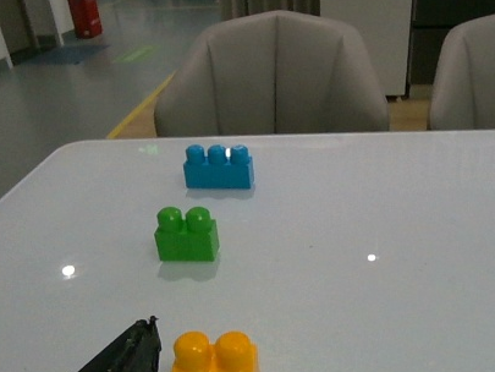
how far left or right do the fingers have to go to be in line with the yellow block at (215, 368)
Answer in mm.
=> Roughly 71 millimeters to the left.
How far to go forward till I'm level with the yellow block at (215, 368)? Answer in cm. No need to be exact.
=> That'd be 18 centimeters.
